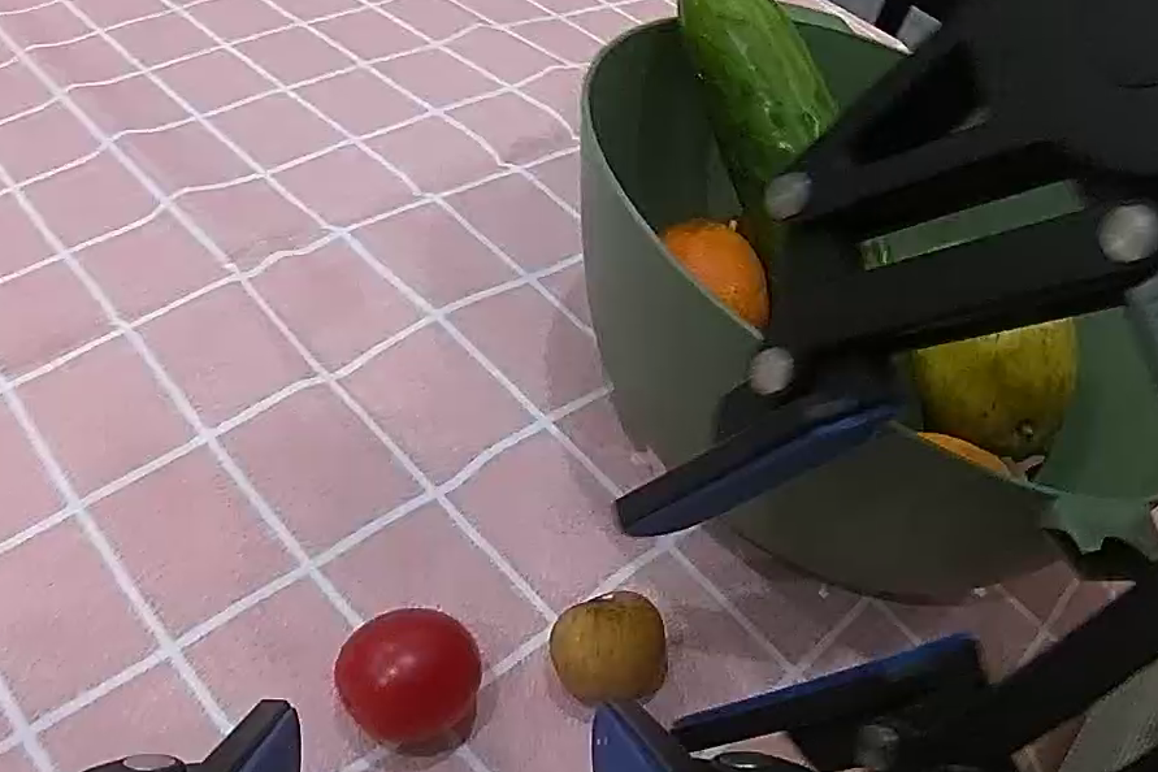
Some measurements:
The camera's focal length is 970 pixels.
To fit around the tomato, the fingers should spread 3 centimeters.
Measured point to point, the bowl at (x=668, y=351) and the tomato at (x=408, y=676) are 9 centimeters apart.
